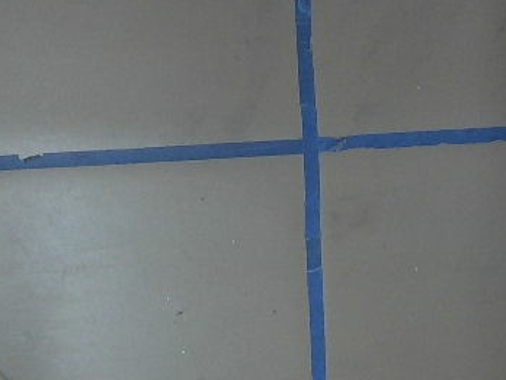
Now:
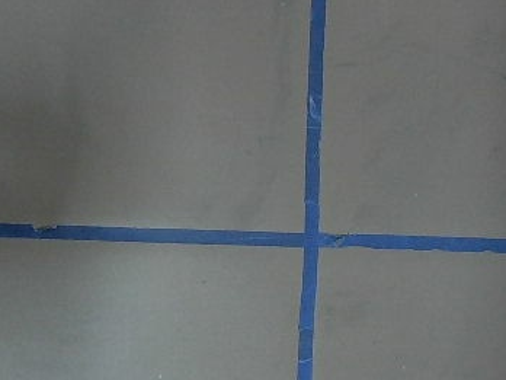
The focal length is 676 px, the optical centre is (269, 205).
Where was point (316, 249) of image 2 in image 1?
[316, 155]
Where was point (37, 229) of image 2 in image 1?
[23, 159]
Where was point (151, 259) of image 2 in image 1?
[146, 180]
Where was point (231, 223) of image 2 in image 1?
[225, 135]
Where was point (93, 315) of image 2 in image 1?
[93, 242]
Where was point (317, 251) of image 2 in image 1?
[318, 156]
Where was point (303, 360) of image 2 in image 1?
[312, 269]
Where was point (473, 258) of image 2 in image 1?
[483, 149]
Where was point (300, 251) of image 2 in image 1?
[300, 158]
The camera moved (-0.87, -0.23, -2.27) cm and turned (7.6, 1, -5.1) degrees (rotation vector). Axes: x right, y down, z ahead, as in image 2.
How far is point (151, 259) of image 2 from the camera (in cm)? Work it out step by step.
Match in image 1: (146, 180)
Lens distortion: small
With the camera's turn undone = (146, 180) rotated by (-7.6, -1, 5.1) degrees = (132, 258)
Shift in x = 132 - 151 = -19 px
Pixels from centre = 132 - 269 = -137 px
Depth = (focal length × move right - pixels from centre × move ahead) / shift = (676 × (-0.87) - (-137) × (-2.27)) / (-19) = (-588.12 - 310.99) / (-19) = -899.11 / (-19) = 47.3 cm
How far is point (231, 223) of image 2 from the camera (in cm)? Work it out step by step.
Match in image 1: (225, 135)
Lens distortion: small
With the camera's turn undone = (225, 135) rotated by (-7.6, -1, 5.1) degrees = (216, 221)
Shift in x = 216 - 231 = -15 px
Pixels from centre = 216 - 269 = -53 px
Depth = (focal length × move right - pixels from centre × move ahead) / shift = (676 × (-0.87) - (-53) × (-2.27)) / (-15) = (-588.12 - 120.31) / (-15) = -708.43 / (-15) = 47.2 cm
